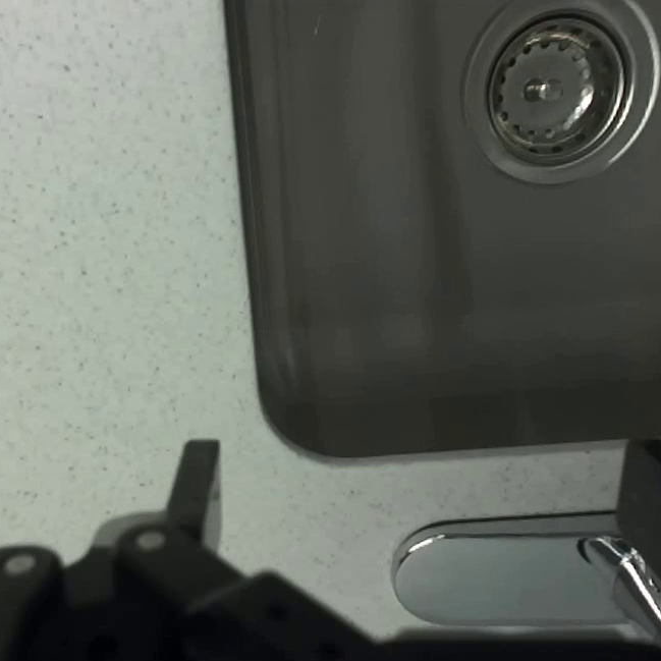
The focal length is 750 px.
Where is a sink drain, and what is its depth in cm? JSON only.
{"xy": [561, 79], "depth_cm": 46.1}
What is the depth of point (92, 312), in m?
0.342
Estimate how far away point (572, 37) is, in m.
0.448
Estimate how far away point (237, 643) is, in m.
0.088
